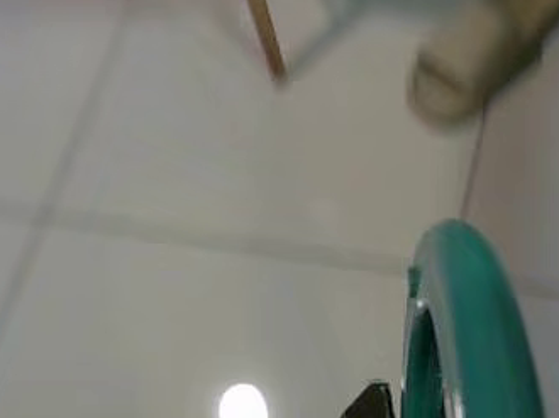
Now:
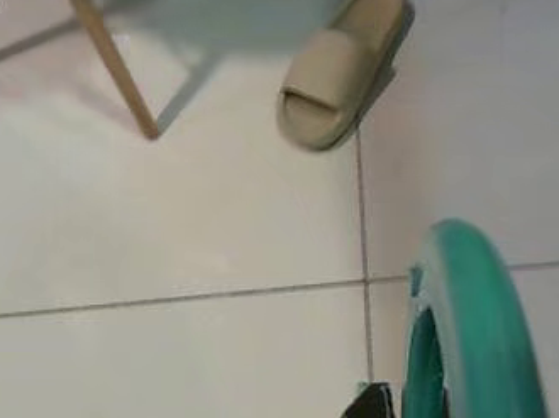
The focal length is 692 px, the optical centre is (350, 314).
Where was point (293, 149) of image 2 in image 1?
[416, 123]
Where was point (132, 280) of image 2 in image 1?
[221, 220]
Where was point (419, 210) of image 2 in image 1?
[522, 216]
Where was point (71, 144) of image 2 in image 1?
[203, 74]
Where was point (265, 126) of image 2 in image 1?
[390, 92]
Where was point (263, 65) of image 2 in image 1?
[407, 27]
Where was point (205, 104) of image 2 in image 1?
[338, 58]
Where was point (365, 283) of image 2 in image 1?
hidden
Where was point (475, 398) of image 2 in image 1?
on the gripper
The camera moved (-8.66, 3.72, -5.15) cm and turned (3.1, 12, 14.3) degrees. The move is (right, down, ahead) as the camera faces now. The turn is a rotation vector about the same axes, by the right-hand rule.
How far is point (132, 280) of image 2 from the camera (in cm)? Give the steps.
Same point in image 1: (221, 220)
Lens distortion: small
Without the rotation = (221, 220) rotated by (-3.1, -12, -14.3) degrees = (49, 308)
Disparity in x = 49 - 132 = -83 px
Pixels from centre = 49 - 350 = -301 px
Depth = (focal length × move right - pixels from centre × move ahead) / disparity = (692 × (-8.66) - (-301) × (-5.15)) / (-83) = (-5992.72 - 1550.15) / (-83) = -7542.87 / (-83) = 90.9 cm
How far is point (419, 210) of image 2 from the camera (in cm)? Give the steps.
Same point in image 1: (522, 216)
Lens distortion: small
Without the rotation = (522, 216) rotated by (-3.1, -12, -14.3) degrees = (351, 235)
Disparity in x = 351 - 419 = -68 px
Pixels from centre = 351 - 350 = 1 px
Depth = (focal length × move right - pixels from centre × move ahead) / disparity = (692 × (-8.66) - 1 × (-5.15)) / (-68) = (-5992.72 - (-5.15)) / (-68) = -5987.57 / (-68) = 88.1 cm
